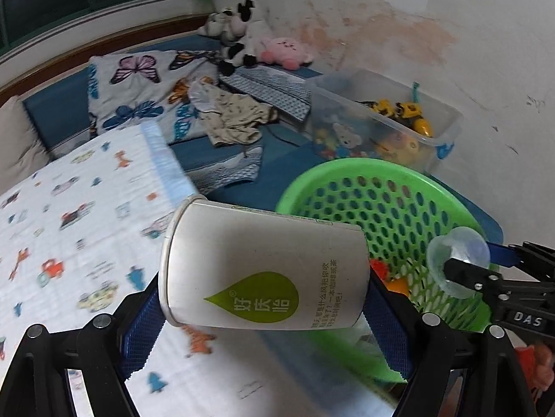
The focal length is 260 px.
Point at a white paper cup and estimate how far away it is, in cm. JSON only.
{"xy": [265, 271], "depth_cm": 9.5}
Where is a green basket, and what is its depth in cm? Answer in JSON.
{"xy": [392, 172], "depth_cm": 32.3}
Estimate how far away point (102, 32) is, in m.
1.22
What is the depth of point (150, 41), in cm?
113.2
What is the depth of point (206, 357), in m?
0.17
